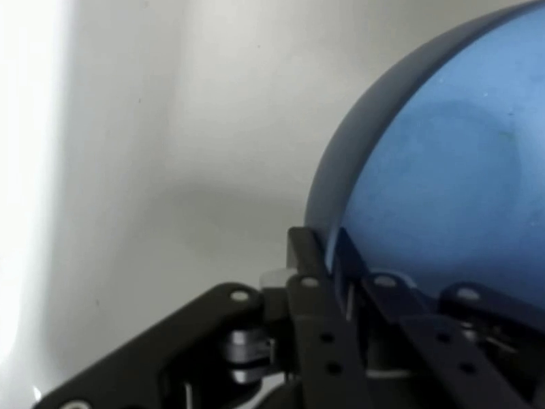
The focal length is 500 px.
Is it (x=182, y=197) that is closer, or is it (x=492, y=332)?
(x=492, y=332)

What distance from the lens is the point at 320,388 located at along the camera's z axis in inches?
3.28

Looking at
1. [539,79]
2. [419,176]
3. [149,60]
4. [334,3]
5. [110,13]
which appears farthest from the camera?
[334,3]

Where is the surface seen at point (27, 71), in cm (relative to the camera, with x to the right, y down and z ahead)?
(-10.0, -5.4, 19.7)

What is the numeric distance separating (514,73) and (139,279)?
26.1 centimetres

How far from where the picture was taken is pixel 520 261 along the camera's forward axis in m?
0.215

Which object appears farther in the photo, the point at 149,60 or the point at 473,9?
the point at 473,9

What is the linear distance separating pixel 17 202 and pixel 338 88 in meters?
0.258

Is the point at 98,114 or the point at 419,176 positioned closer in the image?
the point at 419,176

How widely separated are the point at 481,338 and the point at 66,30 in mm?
184

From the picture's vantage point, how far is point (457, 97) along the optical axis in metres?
0.191

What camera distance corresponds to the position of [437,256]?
215 mm

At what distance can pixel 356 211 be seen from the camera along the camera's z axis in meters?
0.201

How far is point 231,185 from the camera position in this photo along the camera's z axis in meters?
0.403

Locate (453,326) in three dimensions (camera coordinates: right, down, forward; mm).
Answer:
(36, 25, 104)

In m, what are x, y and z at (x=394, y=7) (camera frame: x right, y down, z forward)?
(0.088, -0.145, 0.376)

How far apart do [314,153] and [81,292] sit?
21.2 cm

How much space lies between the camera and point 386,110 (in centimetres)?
14.2

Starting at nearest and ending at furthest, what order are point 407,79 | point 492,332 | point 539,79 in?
1. point 492,332
2. point 407,79
3. point 539,79

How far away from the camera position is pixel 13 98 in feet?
0.654

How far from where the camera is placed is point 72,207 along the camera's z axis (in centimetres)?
24.2

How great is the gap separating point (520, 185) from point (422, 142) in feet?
0.148
